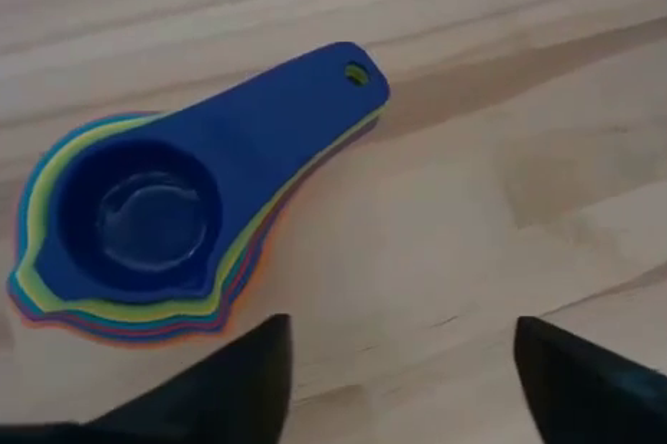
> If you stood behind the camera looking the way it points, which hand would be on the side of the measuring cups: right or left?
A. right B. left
B
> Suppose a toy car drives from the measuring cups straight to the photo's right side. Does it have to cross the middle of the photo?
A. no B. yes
B
